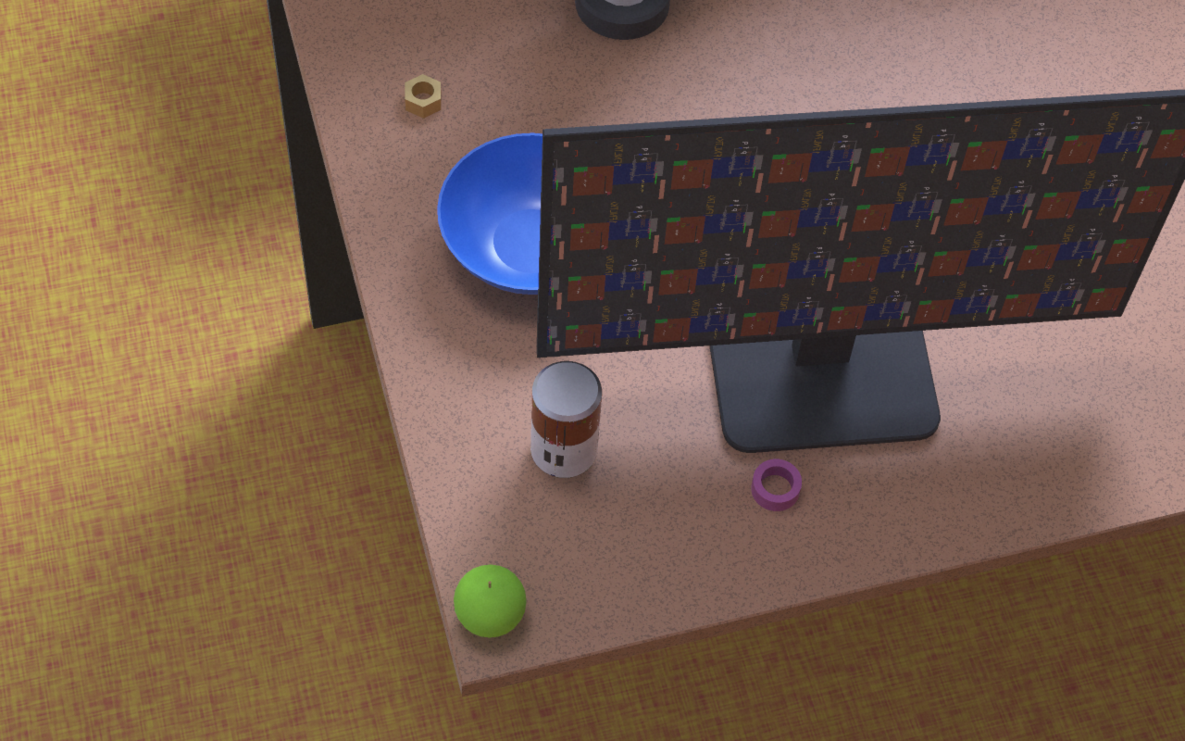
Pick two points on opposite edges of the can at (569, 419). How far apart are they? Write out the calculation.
Real span: about 6.4 cm
Edges: (531, 418), (598, 420)
Apparent span = sqrt((598 - 531)^2 + (420 - 418)^2) = 67 px
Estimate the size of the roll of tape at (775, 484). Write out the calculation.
Real span: about 5.3 cm
Edges: (770, 510), (782, 459)
Apparent span = sqrt((782 - 770)^2 + (510 - 459)^2) = 52 px
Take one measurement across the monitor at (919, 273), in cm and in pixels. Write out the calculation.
Real span: about 58.2 cm
Edges: (538, 297), (1147, 259)
Apparent span = sqrt((1147 - 538)^2 + (297 - 259)^2) = 610 px
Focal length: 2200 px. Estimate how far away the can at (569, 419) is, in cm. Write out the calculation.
Distance = focal length * real span / apparent span = 2200 * 6.4 / 67 = 210.1 cm
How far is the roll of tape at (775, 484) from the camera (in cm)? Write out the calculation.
Distance = focal length * real span / apparent span = 2200 * 5.3 / 52 = 224.2 cm
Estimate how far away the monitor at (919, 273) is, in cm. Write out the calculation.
Distance = focal length * real span / apparent span = 2200 * 58.2 / 610 = 209.9 cm
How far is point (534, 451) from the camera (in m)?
2.148
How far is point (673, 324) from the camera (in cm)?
211.1
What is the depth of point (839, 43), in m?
2.451
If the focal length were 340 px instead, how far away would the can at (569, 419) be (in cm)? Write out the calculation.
Distance = focal length * real span / apparent span = 340 * 6.4 / 67 = 32.5 cm
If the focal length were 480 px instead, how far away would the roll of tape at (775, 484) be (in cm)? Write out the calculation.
Distance = focal length * real span / apparent span = 480 * 5.3 / 52 = 48.9 cm
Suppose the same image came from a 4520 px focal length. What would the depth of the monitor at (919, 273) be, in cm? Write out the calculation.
Distance = focal length * real span / apparent span = 4520 * 58.2 / 610 = 431.3 cm
